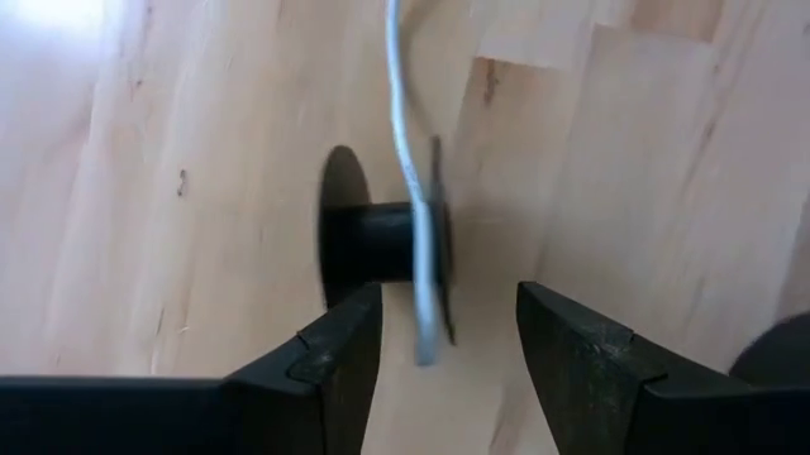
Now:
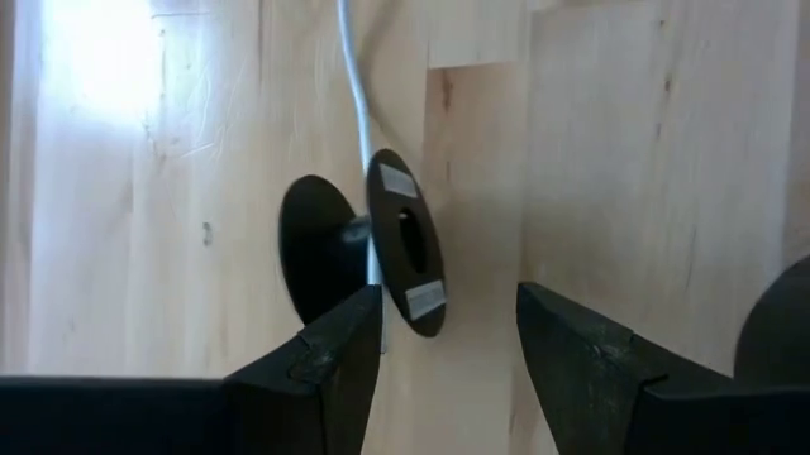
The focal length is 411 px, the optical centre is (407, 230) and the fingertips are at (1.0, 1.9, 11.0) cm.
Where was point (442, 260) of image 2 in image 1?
[455, 262]
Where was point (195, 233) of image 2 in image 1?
[167, 180]
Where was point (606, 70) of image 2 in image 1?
[655, 101]
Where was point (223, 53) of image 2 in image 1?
out of view
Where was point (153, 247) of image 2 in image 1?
[109, 187]
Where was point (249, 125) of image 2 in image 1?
[257, 69]
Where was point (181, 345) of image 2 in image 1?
[127, 310]
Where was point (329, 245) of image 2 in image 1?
[354, 229]
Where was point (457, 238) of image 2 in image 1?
[474, 241]
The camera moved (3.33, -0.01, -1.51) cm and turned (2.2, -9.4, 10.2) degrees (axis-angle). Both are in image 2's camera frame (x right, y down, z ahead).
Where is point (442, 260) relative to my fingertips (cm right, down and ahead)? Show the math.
In image 1: (455, 262)
Lens distortion: small
With the camera's turn undone = (455, 262) rotated by (-2.2, 9.4, -10.2) degrees = (532, 264)
Parallax in x = 532 − 442 = 90 px
Pixels from centre = 532 − 407 = 125 px
Depth = (focal length × move right − pixels from centre × move ahead) ÷ parallax = (411 × 3.33 − 125 × (-1.51)) ÷ 90 = (1368.63 − (-188.75)) ÷ 90 = 1557.38 ÷ 90 = 17.3 cm
Right of the camera = (x − centre x) × depth ÷ focal length = (442 − 407) × 17.3 ÷ 411 = 1.5 cm
Down from the camera = (y − centre y) × depth ÷ focal length = (260 − 230) × 17.3 ÷ 411 = 1.3 cm
From the fingertips = (right, down, depth) − fingertips = (1.5, 1.3, 17.3) − (1.0, 1.9, 11.0) = (0.5, -0.6, 6.3) cm
Is that point where the fingertips would close? no
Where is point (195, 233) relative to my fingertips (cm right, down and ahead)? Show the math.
In image 1: (167, 180)
Lens distortion: small
With the camera's turn undone = (167, 180) rotated by (-2.2, 9.4, -10.2) degrees = (247, 233)
Parallax in x = 247 − 195 = 52 px
Pixels from centre = 247 − 407 = -160 px
Depth = (focal length × move right − pixels from centre × move ahead) ÷ parallax = (411 × 3.33 − (-160) × (-1.51)) ÷ 52 = (1368.63 − 241.6) ÷ 52 = 1127.03 ÷ 52 = 21.7 cm
Right of the camera = (x − centre x) × depth ÷ focal length = (195 − 407) × 21.7 ÷ 411 = -11.2 cm
Down from the camera = (y − centre y) × depth ÷ focal length = (233 − 230) × 21.7 ÷ 411 = 0.2 cm
From the fingertips = (right, down, depth) − fingertips = (-11.2, 0.2, 21.7) − (1.0, 1.9, 11.0) = (-12.2, -1.7, 10.7) cm
Is that point where the fingertips would close? no
